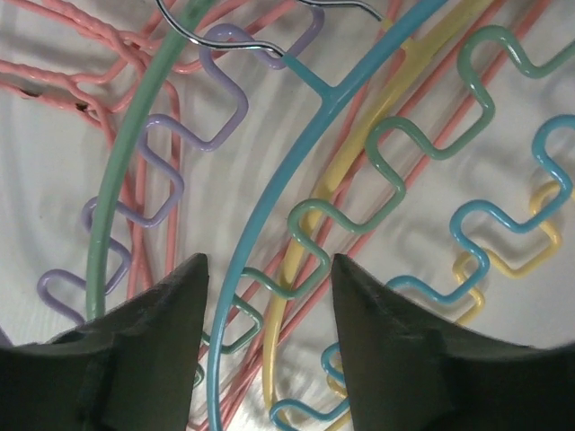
Camera distance of the point at x=142, y=406? (Unit: meters) Answer: 0.069 m
how far past the point at x=363, y=286 is the point at x=151, y=235, depth-wise
(Unit: meters) Answer: 0.100 m
The point at x=437, y=177 is how far from the camera? (Unit: meters) Answer: 0.191 m
How much more distant than the point at x=444, y=173 is the point at x=75, y=310? (Unit: meters) Answer: 0.036 m
From the camera, how far is the point at x=291, y=320? (Unit: meters) Answer: 0.222 m
I'd like to know the distance between the point at x=75, y=310 and the point at x=291, y=320. (Unit: meters) Answer: 0.129 m
